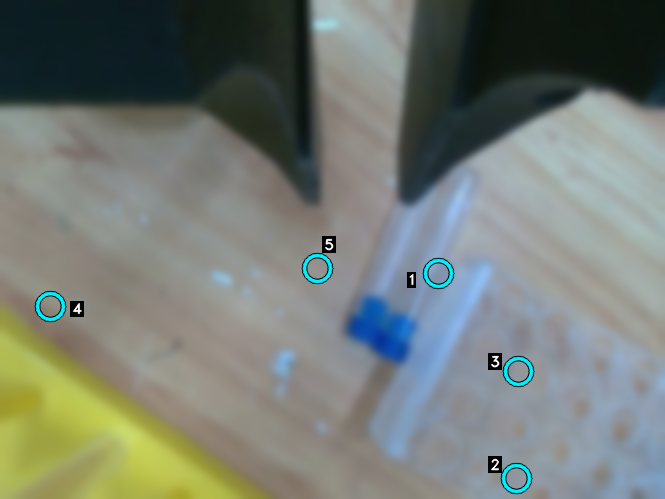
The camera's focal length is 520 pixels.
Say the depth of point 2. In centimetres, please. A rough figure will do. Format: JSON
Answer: {"result_cm": 20}
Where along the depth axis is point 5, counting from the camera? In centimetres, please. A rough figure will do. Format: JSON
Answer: {"result_cm": 21}
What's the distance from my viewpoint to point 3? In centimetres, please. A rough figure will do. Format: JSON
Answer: {"result_cm": 21}
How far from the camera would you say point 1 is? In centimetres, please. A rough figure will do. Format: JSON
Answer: {"result_cm": 21}
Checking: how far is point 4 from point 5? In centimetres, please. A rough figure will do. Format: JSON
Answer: {"result_cm": 10}
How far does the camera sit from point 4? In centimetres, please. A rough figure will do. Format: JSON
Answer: {"result_cm": 20}
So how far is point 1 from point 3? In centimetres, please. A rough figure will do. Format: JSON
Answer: {"result_cm": 5}
